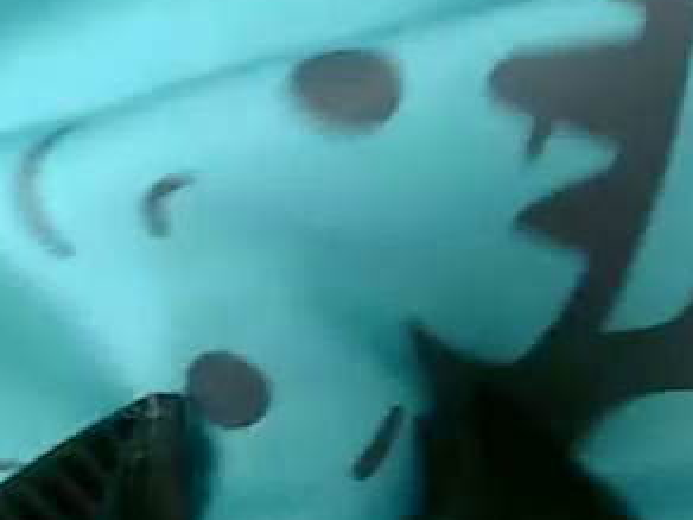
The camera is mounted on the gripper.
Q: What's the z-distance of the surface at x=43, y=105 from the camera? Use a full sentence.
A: From the look of it, the surface at x=43, y=105 is 111 millimetres from the camera.
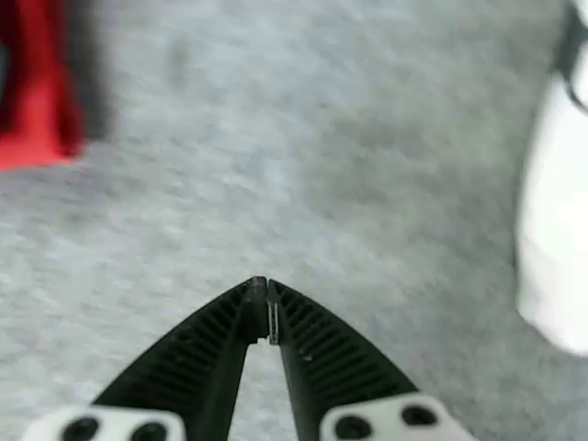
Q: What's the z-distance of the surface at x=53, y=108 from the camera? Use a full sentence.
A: From the look of it, the surface at x=53, y=108 is 125 millimetres from the camera.
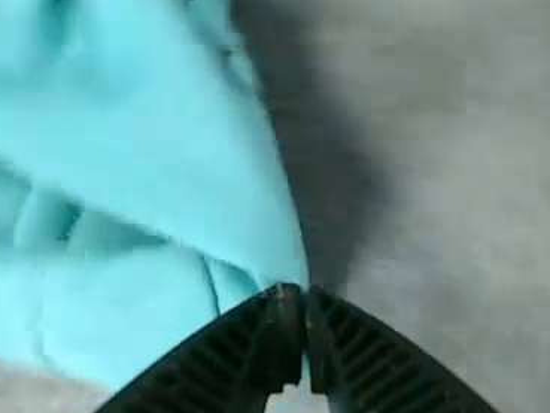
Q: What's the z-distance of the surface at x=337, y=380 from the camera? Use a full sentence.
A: From the look of it, the surface at x=337, y=380 is 106 millimetres from the camera.
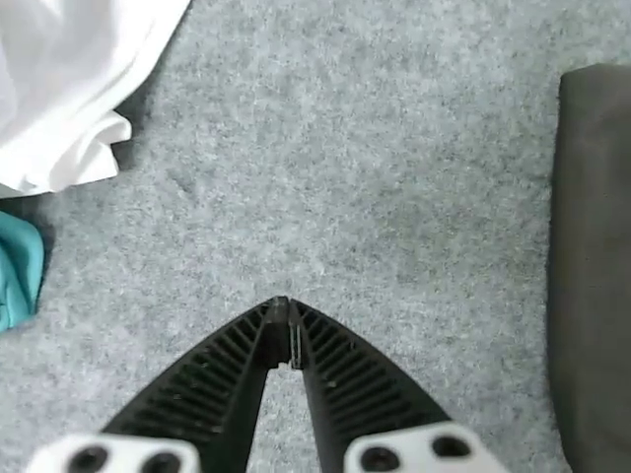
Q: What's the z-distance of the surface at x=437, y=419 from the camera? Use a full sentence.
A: From the look of it, the surface at x=437, y=419 is 82 millimetres from the camera.
